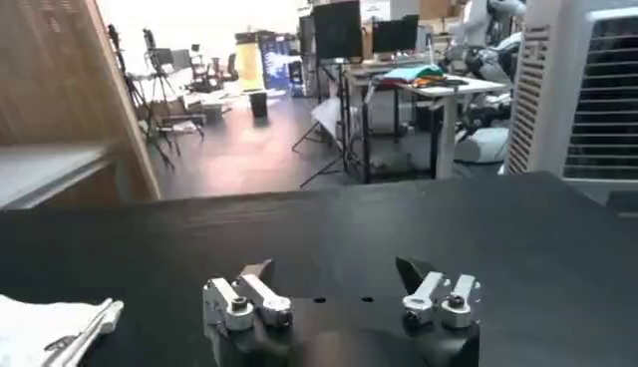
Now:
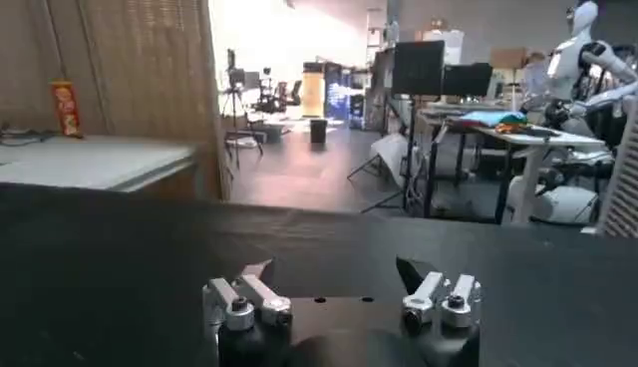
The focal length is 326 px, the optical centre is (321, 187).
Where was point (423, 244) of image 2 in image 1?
[310, 212]
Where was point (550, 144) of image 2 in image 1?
[459, 93]
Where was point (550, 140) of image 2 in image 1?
[459, 89]
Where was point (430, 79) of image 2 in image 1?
[351, 41]
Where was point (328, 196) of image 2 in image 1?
[274, 171]
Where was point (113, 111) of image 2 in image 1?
[7, 117]
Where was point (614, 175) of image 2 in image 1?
[512, 115]
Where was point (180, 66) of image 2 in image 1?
[75, 60]
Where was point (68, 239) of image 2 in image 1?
out of view
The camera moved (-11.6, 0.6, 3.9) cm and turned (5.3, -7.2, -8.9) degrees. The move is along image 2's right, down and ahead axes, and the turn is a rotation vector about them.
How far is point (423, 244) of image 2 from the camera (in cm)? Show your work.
Match in image 1: (310, 212)
Lens distortion: small
Without the rotation = (310, 212) rotated by (-5.3, 7.2, 8.9) degrees = (345, 244)
Disparity in x = 345 - 423 = -78 px
Pixels from centre = 345 - 321 = 24 px
Depth = (focal length * move right - pixels from centre * move ahead) / disparity = (326 * (-11.6) - 24 * 3.9) / (-78) = (-3781.6 - 93.6) / (-78) = -3875.2 / (-78) = 49.7 cm
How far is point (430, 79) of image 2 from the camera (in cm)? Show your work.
Match in image 1: (351, 41)
Lens distortion: small
Without the rotation = (351, 41) rotated by (-5.3, 7.2, 8.9) degrees = (411, 82)
Disparity in x = 411 - 430 = -19 px
Pixels from centre = 411 - 321 = 90 px
Depth = (focal length * move right - pixels from centre * move ahead) / disparity = (326 * (-11.6) - 90 * 3.9) / (-19) = (-3781.6 - 351) / (-19) = -4132.6 / (-19) = 217.5 cm
